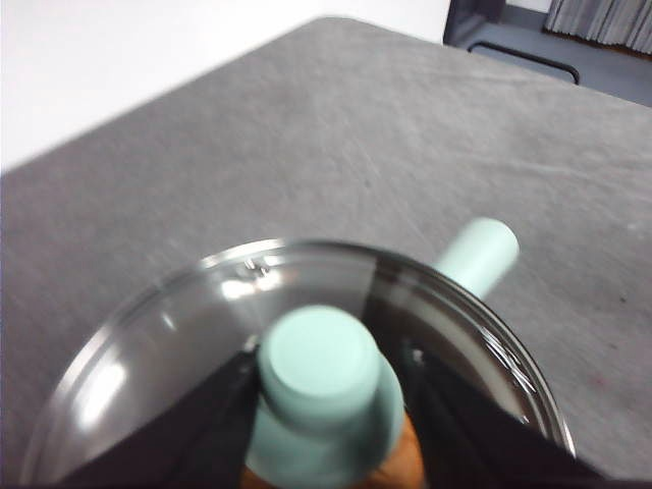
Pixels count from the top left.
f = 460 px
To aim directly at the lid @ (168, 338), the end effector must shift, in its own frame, down.
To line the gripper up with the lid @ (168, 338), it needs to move 6.4 cm to the left.
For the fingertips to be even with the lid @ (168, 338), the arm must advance 4.8 cm.
